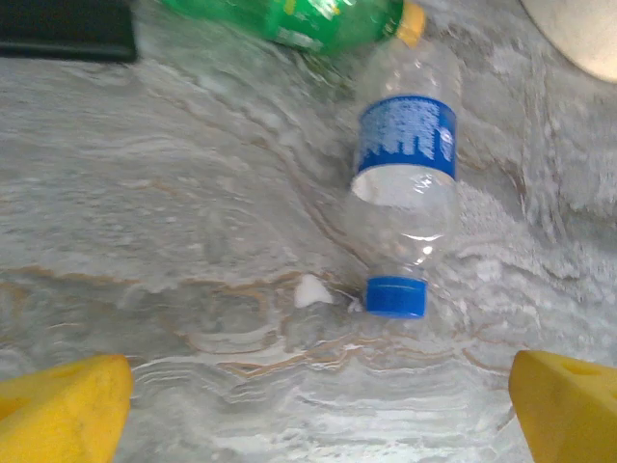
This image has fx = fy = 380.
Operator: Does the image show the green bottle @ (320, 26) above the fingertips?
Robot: yes
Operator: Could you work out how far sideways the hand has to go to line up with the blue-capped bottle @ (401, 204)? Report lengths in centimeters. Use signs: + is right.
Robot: +4.0
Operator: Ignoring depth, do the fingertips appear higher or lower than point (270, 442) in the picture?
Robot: higher
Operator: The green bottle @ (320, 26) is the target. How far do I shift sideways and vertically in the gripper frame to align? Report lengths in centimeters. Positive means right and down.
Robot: [+0.1, -8.5]
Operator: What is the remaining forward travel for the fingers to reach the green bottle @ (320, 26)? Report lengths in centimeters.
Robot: 17.4
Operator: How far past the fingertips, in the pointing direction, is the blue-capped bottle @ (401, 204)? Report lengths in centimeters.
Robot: 10.1
